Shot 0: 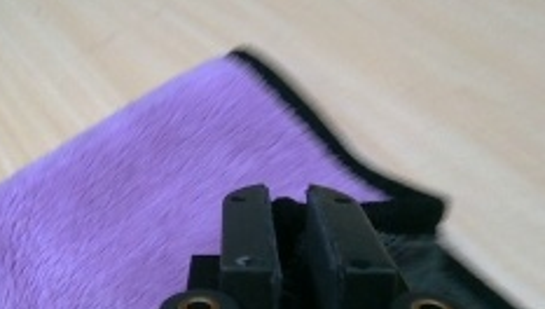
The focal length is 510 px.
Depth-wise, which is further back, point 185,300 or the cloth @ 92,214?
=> I think the cloth @ 92,214.
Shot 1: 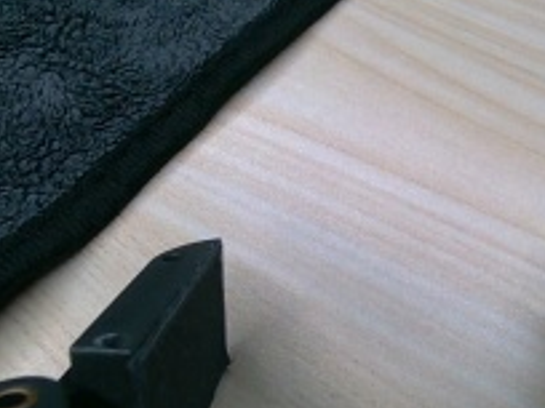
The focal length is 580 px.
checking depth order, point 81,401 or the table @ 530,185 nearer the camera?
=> Point 81,401, it seems.
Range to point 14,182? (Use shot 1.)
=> Point 14,182 sits about 133 mm away.
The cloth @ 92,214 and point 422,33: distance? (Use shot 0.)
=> 163 mm
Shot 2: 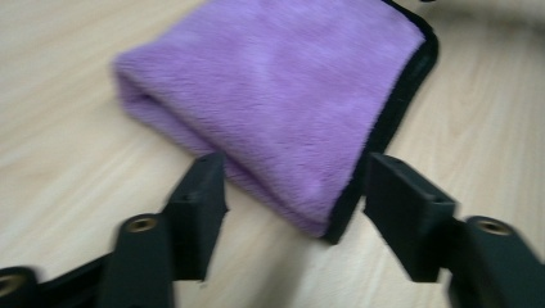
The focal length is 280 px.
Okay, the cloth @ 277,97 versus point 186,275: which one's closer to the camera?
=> The closer one is point 186,275.
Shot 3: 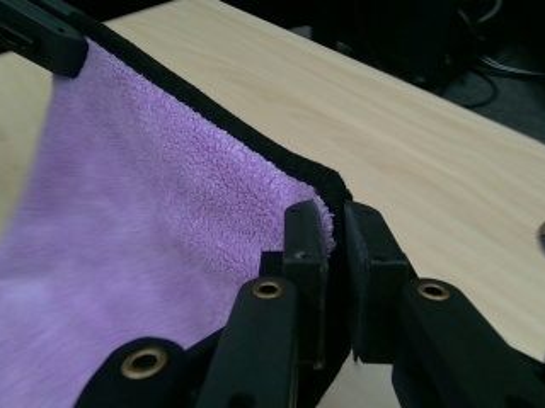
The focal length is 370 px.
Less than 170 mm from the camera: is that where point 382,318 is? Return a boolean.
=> true
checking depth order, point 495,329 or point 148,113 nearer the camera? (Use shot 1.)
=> Point 495,329, by the look of it.
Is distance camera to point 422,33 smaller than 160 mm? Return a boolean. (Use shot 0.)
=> false
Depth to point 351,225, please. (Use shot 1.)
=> I'd estimate 121 mm.
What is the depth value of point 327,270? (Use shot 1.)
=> About 115 mm.
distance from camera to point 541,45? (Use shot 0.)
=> About 230 mm.
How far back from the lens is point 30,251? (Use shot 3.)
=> It's about 234 mm away.
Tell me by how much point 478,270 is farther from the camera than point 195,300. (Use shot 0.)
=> 89 mm, approximately.
